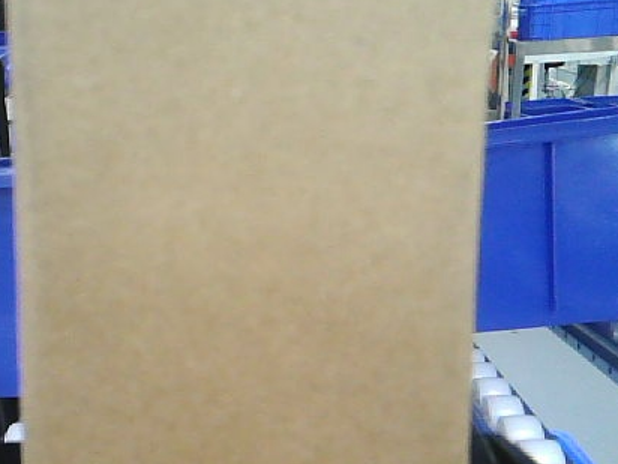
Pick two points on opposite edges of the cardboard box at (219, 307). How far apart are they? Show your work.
Physical size ≈ 4.8 cm
Edge pixels: (20, 307), (474, 307)
Size in the image = 474 − 20 = 454 px
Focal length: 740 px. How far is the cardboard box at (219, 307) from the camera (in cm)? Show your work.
Depth = focal length × physical size ÷ size in the image = 740 × 4.8 ÷ 454 = 7.8 cm
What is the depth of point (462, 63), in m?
0.073
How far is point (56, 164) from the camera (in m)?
0.074
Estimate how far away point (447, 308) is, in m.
0.076
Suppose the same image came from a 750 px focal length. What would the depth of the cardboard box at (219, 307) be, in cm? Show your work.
Depth = focal length × physical size ÷ size in the image = 750 × 4.8 ÷ 454 = 7.9 cm
